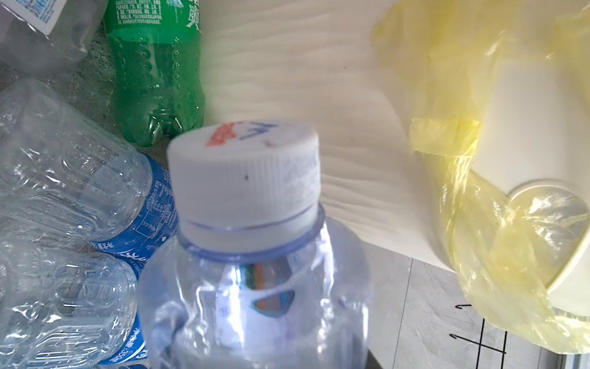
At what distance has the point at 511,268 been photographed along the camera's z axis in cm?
16.9

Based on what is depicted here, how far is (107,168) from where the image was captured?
16.0 centimetres

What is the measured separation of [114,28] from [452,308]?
80.1 cm

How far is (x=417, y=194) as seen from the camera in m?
0.182

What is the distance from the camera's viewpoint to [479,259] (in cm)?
17.7

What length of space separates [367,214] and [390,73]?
8.7 cm

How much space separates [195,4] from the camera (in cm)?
19.8

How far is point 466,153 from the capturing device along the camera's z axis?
0.498 feet

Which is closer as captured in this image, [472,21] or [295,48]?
[472,21]

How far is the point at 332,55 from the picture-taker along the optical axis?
18.7cm

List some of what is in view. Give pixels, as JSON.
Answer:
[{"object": "clear bluish bottle", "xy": [244, 300]}]

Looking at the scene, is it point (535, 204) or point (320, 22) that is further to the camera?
point (320, 22)

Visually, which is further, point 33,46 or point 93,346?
point 93,346

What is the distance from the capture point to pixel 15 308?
131 millimetres

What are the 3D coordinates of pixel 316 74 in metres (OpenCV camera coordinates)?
(0.012, -0.063, 0.192)

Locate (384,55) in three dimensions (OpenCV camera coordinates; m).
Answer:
(0.047, -0.065, 0.170)

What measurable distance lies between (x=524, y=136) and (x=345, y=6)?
4.44 inches

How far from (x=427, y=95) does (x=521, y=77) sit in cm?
3.6
